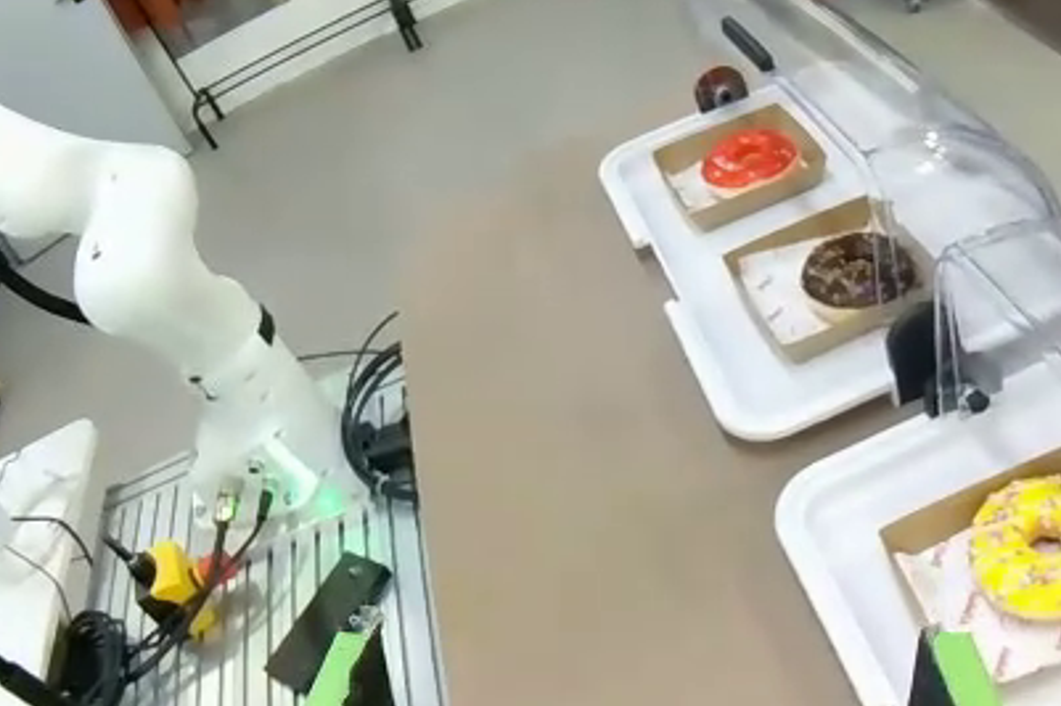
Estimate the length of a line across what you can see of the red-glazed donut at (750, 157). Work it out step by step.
Real size ≈ 9.2 cm
Edge pixels: (701, 173), (792, 143)
Apparent size = √((792 − 701)² + (173 − 143)²) = 96 px
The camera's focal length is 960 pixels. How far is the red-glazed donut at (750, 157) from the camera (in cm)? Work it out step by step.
Depth = focal length × real size ÷ apparent size = 960 × 9.2 ÷ 96 = 92.0 cm
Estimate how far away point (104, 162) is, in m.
0.783
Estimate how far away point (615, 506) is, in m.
0.692
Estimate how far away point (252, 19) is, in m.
3.921
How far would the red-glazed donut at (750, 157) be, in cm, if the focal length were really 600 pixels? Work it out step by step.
Depth = focal length × real size ÷ apparent size = 600 × 9.2 ÷ 96 = 57.5 cm
